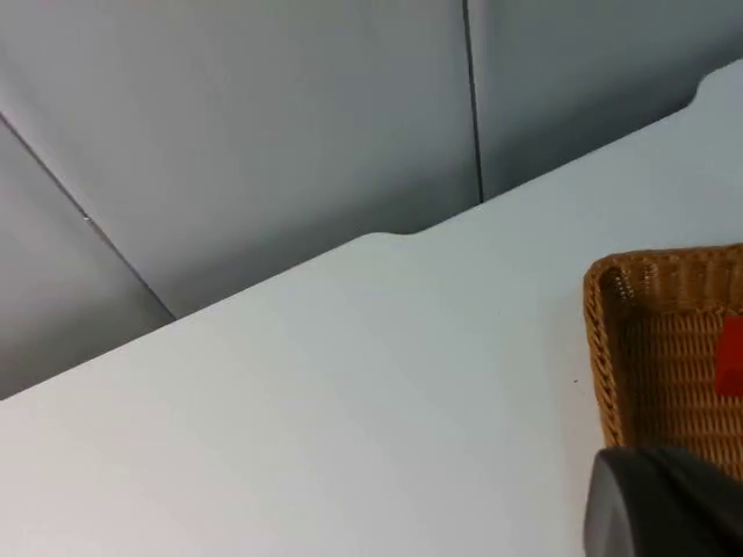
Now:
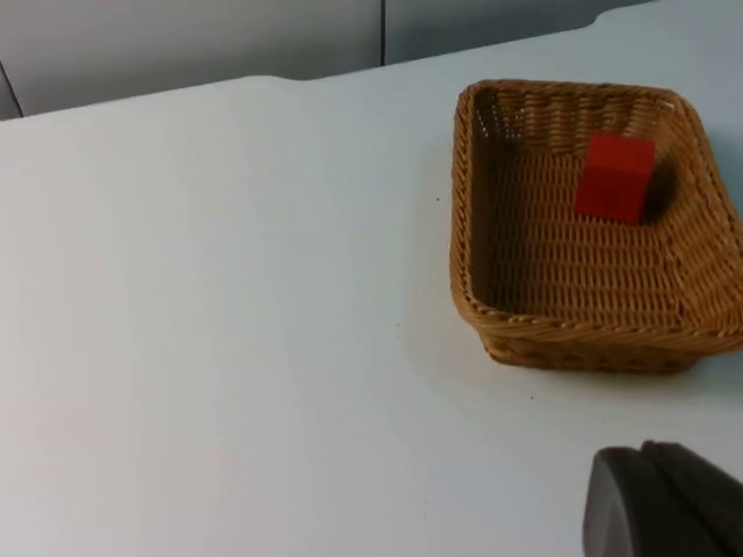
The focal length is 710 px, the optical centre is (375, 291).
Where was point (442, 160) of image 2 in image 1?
[570, 326]
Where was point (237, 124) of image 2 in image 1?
[364, 303]
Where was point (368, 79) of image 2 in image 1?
[476, 222]
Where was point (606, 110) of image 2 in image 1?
[734, 270]
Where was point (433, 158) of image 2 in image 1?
[560, 323]
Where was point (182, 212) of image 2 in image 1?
[341, 426]
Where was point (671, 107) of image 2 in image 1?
out of view
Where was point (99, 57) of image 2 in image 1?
[224, 247]
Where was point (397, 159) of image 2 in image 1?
[525, 330]
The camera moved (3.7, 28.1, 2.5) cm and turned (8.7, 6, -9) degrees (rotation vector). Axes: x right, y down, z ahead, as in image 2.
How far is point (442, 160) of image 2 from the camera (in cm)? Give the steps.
In image 1: (570, 326)
Lens distortion: small
Corrected for the turn = (570, 326) rotated by (-8.7, -6, 9) degrees = (479, 458)
Shift in y = 458 − 160 = 298 px
Pixels from centre = 458 − 291 = 167 px
Depth = (focal length × move down − pixels from centre × move ahead) / shift = (710 × 28.1 − 167 × 2.5) / 298 = (19951 − 417.5) / 298 = 19533.5 / 298 = 65.5 cm
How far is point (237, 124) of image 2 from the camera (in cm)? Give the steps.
In image 1: (364, 303)
Lens distortion: small
Corrected for the turn = (364, 303) rotated by (-8.7, -6, 9) degrees = (278, 404)
Shift in y = 404 − 124 = 280 px
Pixels from centre = 404 − 291 = 113 px
Depth = (focal length × move down − pixels from centre × move ahead) / shift = (710 × 28.1 − 113 × 2.5) / 280 = (19951 − 282.5) / 280 = 19668.5 / 280 = 70.2 cm
